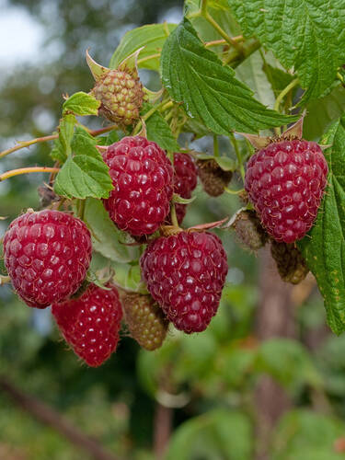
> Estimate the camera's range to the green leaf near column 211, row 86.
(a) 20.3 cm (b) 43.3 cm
(a)
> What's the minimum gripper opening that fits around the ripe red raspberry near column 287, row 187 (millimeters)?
19 mm
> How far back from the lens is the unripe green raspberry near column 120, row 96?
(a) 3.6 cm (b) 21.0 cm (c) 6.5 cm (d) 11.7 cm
(b)
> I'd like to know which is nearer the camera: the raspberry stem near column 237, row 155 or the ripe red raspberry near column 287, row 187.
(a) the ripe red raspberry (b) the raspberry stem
(a)
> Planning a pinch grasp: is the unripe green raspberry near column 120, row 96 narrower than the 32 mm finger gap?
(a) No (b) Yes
(b)
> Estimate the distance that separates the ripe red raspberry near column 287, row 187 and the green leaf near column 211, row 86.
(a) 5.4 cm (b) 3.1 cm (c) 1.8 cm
(b)
